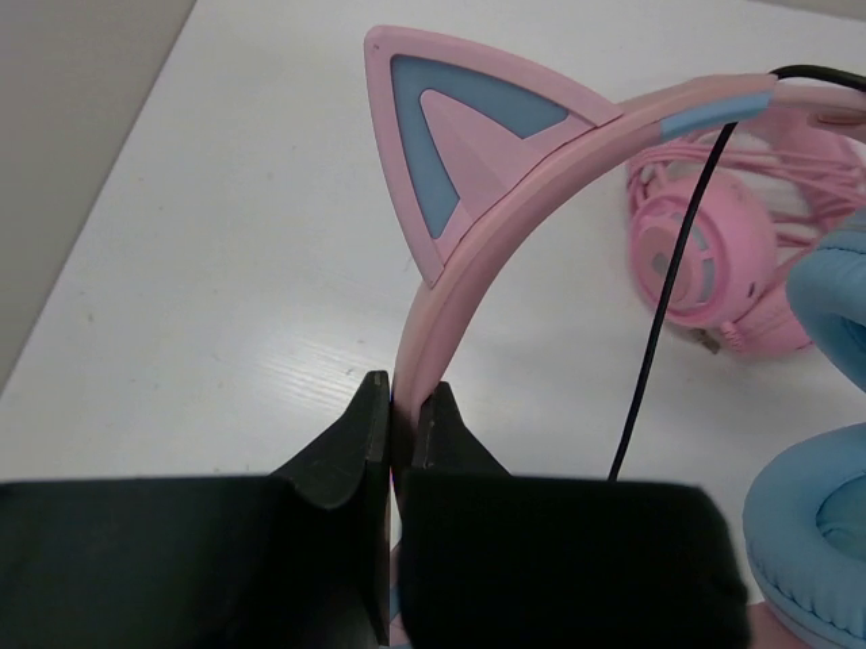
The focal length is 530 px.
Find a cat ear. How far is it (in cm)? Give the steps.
Position in the image: (467, 114)
Endpoints: (373, 30), (514, 185)
Size in pixels = √((514 - 373)² + (185 - 30)²) = 210 px
Actual size ≈ 4.2 cm
Distance = focal length · actual size / size in pixels = 530 · 4.2 / 210 = 10.6 cm
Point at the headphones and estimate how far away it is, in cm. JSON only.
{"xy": [491, 138], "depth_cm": 11.1}
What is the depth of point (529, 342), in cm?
42.1
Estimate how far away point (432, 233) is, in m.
0.116
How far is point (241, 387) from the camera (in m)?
0.438
